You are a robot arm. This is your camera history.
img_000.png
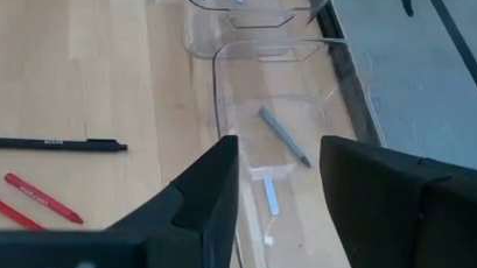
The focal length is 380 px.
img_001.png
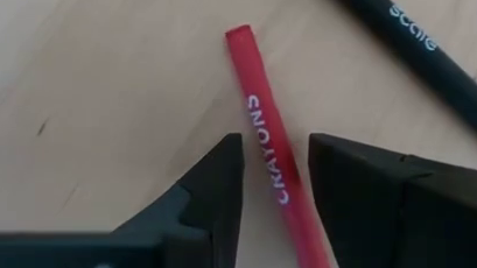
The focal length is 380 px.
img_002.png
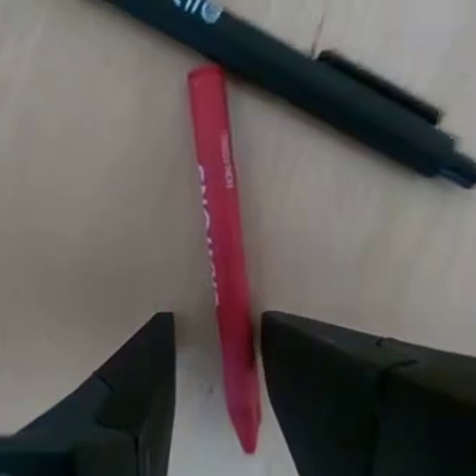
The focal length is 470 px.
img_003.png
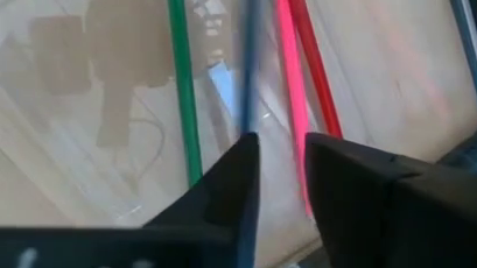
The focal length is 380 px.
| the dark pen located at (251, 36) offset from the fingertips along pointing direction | 10 centimetres |
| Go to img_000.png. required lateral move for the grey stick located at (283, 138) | right |
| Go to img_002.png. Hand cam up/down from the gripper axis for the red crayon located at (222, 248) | up |
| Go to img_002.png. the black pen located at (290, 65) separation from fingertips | 6 centimetres |
